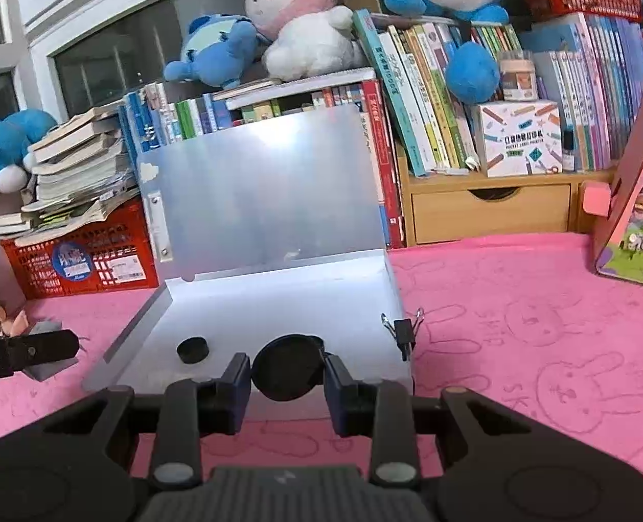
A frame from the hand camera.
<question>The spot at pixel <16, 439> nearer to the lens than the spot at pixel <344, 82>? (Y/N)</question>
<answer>Y</answer>
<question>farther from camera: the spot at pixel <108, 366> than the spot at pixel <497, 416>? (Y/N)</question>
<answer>Y</answer>
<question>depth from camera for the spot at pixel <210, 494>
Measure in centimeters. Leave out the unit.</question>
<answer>4.8</answer>
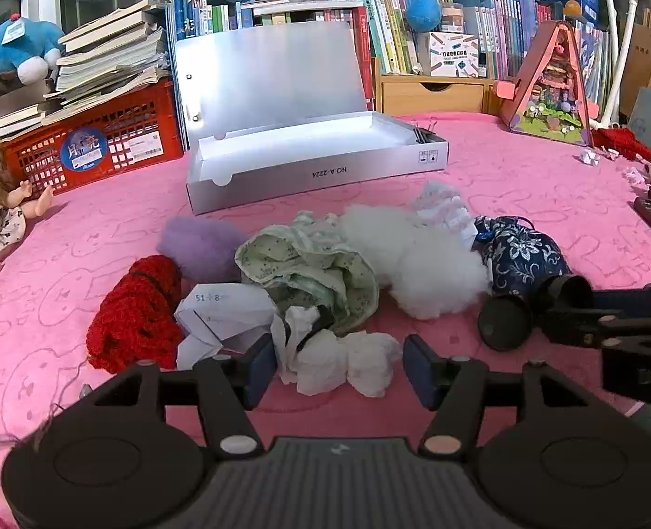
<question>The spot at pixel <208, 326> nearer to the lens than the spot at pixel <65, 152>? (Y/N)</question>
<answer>Y</answer>
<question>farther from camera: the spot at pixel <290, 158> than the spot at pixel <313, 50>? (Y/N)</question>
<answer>N</answer>
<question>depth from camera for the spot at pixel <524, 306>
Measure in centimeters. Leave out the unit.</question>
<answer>17.4</answer>
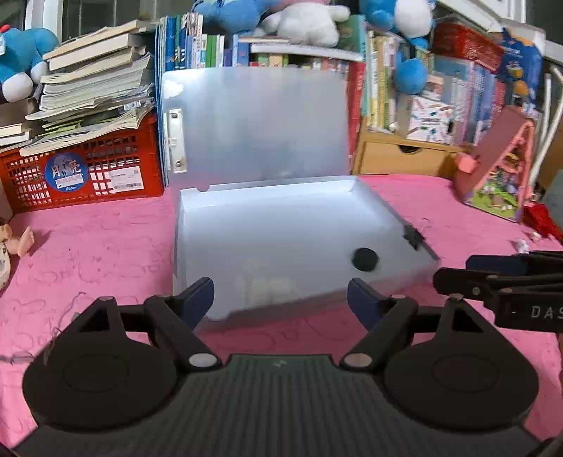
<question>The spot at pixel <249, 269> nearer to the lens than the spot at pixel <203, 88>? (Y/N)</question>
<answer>Y</answer>
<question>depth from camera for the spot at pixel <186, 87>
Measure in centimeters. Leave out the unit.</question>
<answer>34.4</answer>
